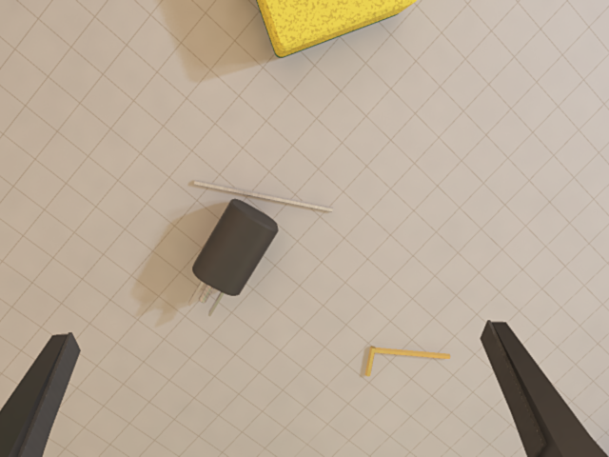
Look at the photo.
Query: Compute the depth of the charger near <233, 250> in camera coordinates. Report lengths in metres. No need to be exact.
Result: 0.25
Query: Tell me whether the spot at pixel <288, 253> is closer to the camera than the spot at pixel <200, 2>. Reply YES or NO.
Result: NO
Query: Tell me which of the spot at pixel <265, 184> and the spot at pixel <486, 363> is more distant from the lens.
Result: spot at pixel <486, 363>
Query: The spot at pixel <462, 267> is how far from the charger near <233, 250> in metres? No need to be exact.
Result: 0.15
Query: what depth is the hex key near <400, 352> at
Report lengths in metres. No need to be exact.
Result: 0.30
